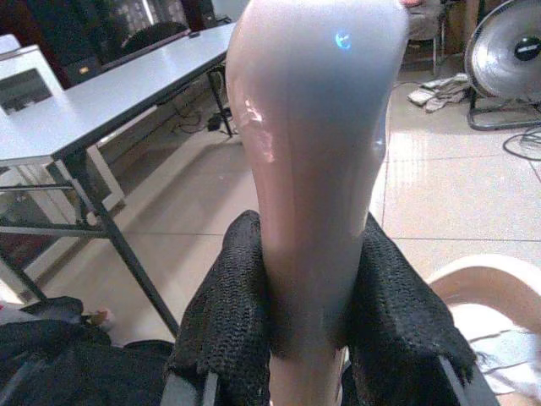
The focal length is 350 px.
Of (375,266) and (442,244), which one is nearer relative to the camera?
(375,266)

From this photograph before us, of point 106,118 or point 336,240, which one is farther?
point 106,118

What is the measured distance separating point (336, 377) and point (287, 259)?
48 millimetres

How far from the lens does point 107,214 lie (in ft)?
2.46

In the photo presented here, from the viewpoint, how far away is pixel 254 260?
2.76 inches

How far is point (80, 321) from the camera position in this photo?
1014 millimetres

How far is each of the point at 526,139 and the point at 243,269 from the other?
1677mm

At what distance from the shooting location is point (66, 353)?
2.755 feet

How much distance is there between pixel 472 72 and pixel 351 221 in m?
1.75

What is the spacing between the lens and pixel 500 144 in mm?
1391

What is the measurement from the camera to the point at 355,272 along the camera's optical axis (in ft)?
0.23

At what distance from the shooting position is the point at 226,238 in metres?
0.08

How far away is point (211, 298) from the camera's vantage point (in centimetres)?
6.4

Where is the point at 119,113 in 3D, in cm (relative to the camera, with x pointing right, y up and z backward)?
(-33.5, 19.6, -75.2)

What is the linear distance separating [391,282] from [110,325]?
1.25m

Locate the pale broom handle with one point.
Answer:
[317, 160]

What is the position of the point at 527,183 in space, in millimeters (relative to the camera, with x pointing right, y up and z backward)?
(864, 71, -1171)
